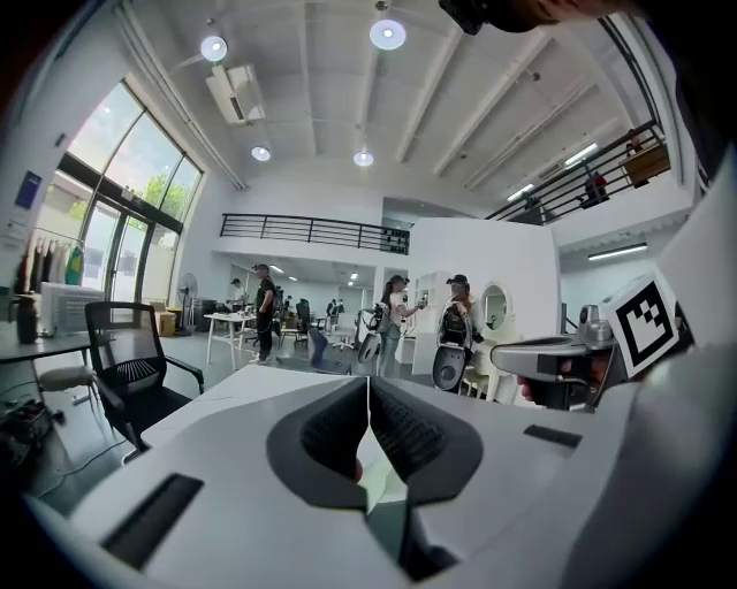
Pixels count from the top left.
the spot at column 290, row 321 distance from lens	14.1 feet.
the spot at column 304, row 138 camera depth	14.6 feet.
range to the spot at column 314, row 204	17.7 feet.
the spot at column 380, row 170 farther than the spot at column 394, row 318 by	10.4 feet.
